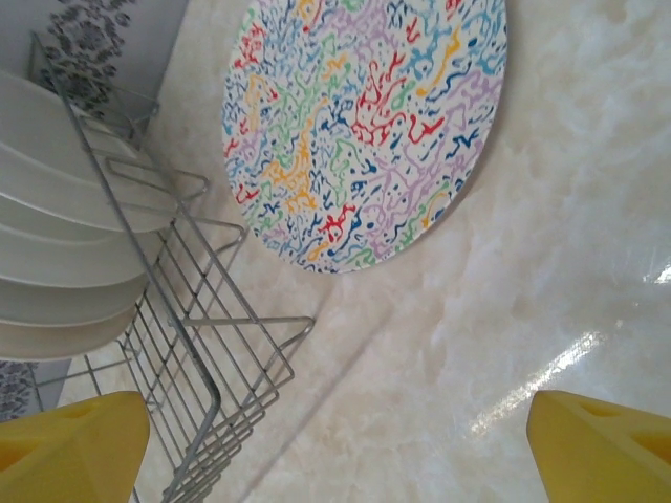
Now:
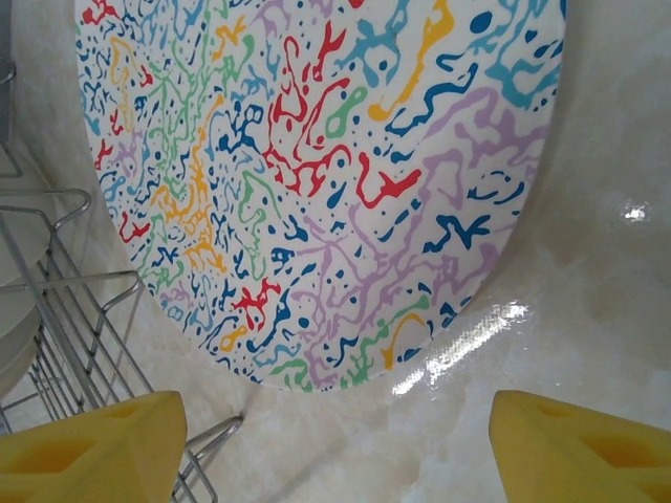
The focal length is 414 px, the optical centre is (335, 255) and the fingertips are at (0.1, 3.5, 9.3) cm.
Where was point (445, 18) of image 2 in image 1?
[455, 43]
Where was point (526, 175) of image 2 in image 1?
[494, 102]
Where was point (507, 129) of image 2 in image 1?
[485, 86]
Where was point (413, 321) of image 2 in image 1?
[440, 196]
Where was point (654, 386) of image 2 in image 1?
[565, 206]
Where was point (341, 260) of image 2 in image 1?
[397, 178]
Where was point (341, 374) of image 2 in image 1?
[395, 245]
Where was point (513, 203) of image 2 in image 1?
[489, 117]
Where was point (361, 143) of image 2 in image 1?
[412, 109]
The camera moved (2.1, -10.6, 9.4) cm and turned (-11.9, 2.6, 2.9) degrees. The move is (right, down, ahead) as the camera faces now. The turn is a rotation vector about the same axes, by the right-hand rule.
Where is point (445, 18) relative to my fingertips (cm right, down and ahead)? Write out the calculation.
In image 1: (455, 43)
Lens distortion: small
With the camera's turn undone = (455, 43) rotated by (11.9, -2.6, -2.9) degrees = (436, -83)
Parallax in y = -83 - 18 = -101 px
Pixels from centre = -83 - 255 = -338 px
Depth = (focal length * move down - pixels from centre * move ahead) / parallax = (414 * (-10.6) - (-338) * 9.4) / (-101) = (-4388.4 - (-3177.2)) / (-101) = -1211.2 / (-101) = 12.0 cm
Right of the camera = (x - centre x) * depth / focal length = (445 - 335) * 12.0 / 414 = 3.2 cm
Down from the camera = (y - centre y) * depth / focal length = (18 - 255) * 12.0 / 414 = -6.9 cm
Offset = (right, down, depth) - fingertips = (3.2, -6.9, 12.0) - (0.1, 3.5, 9.3) = (3.1, -10.4, 2.7) cm
Between the fingers? no
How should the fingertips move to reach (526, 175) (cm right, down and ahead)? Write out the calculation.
In image 1: (494, 102)
Lens distortion: small
With the camera's turn undone = (494, 102) rotated by (11.9, -2.6, -2.9) degrees = (478, -10)
Parallax in y = -10 - 175 = -185 px
Pixels from centre = -10 - 255 = -265 px
Depth = (focal length * move down - pixels from centre * move ahead) / parallax = (414 * (-10.6) - (-265) * 9.4) / (-185) = (-4388.4 - (-2491)) / (-185) = -1897.4 / (-185) = 10.3 cm
Right of the camera = (x - centre x) * depth / focal length = (526 - 335) * 10.3 / 414 = 4.8 cm
Down from the camera = (y - centre y) * depth / focal length = (175 - 255) * 10.3 / 414 = -2.0 cm
Offset = (right, down, depth) - fingertips = (4.8, -2.0, 10.3) - (0.1, 3.5, 9.3) = (4.7, -5.5, 1.0) cm
Between the fingers? no
